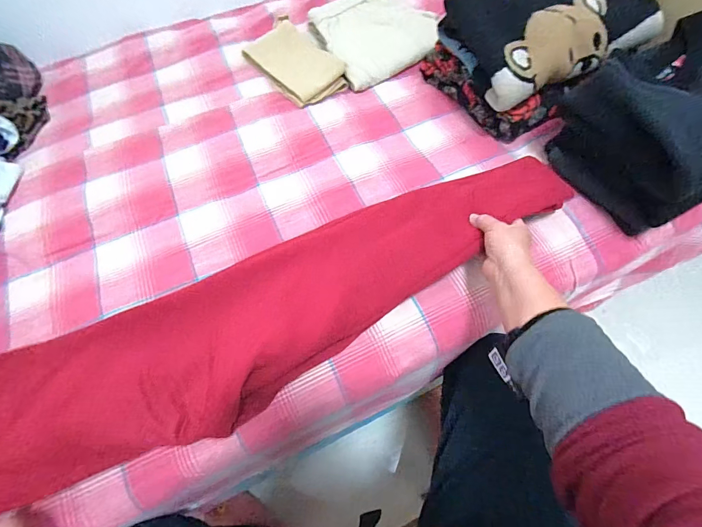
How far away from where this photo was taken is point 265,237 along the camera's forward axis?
0.59 m

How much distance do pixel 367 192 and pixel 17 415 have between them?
1.794 feet

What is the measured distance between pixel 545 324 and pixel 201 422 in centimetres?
38.5

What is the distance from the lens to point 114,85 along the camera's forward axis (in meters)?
0.76

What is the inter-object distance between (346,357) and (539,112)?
53.7cm

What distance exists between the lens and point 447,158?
65.1cm

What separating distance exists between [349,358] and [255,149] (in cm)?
42.3

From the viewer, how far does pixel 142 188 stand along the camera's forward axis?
0.63 metres

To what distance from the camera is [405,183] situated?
2.043 feet

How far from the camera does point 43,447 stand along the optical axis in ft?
1.33

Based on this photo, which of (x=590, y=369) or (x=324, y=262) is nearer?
(x=590, y=369)

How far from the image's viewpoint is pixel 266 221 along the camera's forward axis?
0.60 m

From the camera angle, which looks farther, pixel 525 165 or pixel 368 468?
pixel 368 468

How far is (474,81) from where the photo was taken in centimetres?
64.9

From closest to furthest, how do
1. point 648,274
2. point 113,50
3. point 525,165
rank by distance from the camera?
1. point 525,165
2. point 648,274
3. point 113,50

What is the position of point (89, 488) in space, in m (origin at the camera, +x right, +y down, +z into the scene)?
(-0.311, 0.267, 0.425)

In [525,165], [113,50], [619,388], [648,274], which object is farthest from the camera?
[113,50]

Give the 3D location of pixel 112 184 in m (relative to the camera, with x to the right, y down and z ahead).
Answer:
(-0.424, -0.140, 0.637)

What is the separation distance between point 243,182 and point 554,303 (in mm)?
515

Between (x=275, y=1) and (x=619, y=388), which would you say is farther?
(x=275, y=1)

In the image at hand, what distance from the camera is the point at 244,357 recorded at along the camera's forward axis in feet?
1.38

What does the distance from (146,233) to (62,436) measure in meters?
0.31

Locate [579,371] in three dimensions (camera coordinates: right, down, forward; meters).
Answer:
(0.201, 0.095, 0.320)
